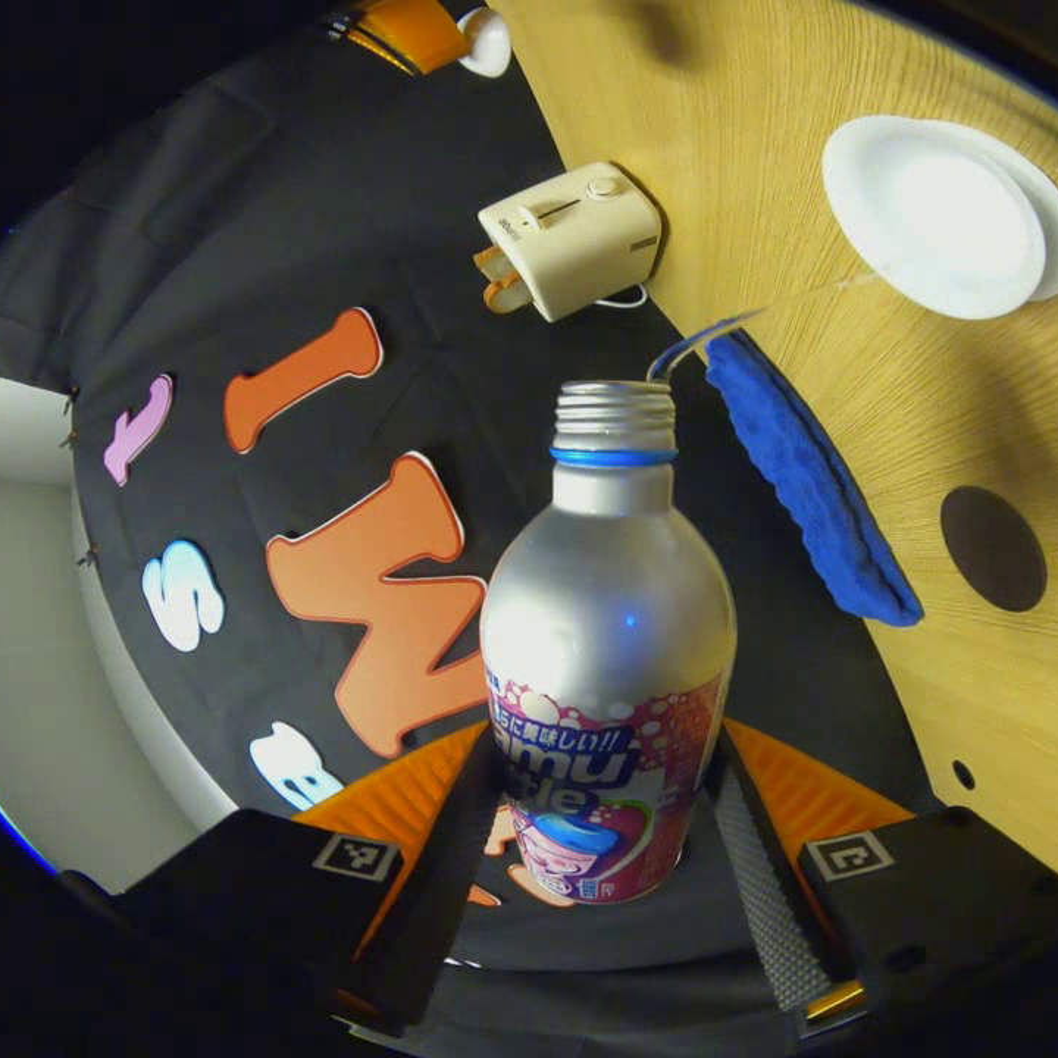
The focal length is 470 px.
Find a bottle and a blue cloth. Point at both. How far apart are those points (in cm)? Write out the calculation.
Bottle: at (606, 614), depth ≈ 8.9 cm
Blue cloth: at (789, 445), depth ≈ 37.3 cm
Gap in the image plane ≈ 19.5 cm
Depth gap = 37.3 - 8.9 = 28.4 cm
Straight-line distance = √(gap in the image plane² + depth gap²) = √(19.5² + 28.4²) = 34.5 cm
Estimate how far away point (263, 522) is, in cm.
54.5
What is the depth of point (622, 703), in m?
0.089
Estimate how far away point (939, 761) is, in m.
0.393
